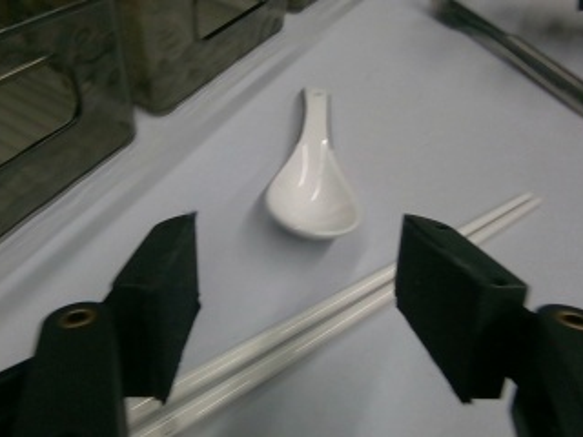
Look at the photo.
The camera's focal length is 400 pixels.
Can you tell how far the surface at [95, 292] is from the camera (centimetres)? 15.6
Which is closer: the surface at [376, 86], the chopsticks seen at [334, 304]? chopsticks seen at [334, 304]
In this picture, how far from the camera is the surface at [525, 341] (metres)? 0.071
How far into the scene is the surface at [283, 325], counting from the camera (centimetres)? 15.8
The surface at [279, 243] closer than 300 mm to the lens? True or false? True
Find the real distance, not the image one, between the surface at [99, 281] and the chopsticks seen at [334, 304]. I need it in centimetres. 9.8
